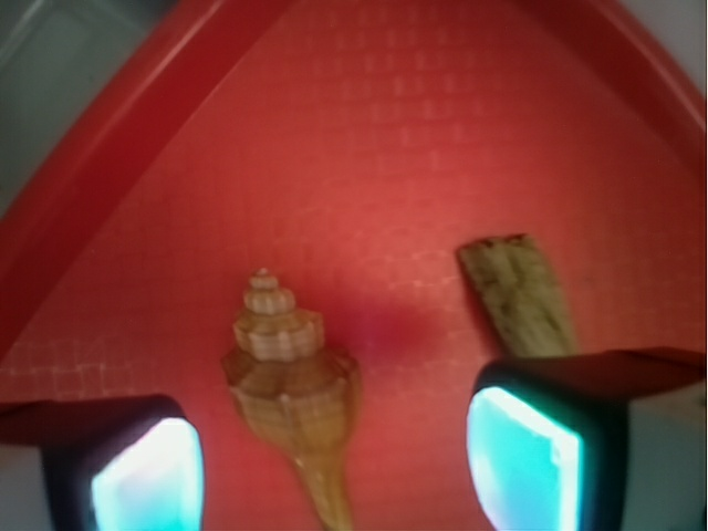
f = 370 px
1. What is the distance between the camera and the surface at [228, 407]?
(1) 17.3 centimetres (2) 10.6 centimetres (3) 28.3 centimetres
2
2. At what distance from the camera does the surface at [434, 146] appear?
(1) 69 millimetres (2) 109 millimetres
2
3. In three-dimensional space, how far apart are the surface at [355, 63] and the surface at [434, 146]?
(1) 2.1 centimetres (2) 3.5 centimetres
2
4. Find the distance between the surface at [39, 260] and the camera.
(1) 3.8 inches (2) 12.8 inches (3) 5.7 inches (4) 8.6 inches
1
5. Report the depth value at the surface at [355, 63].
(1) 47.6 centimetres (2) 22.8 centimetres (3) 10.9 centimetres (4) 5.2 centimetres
3
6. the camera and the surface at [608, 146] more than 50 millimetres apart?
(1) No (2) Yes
2
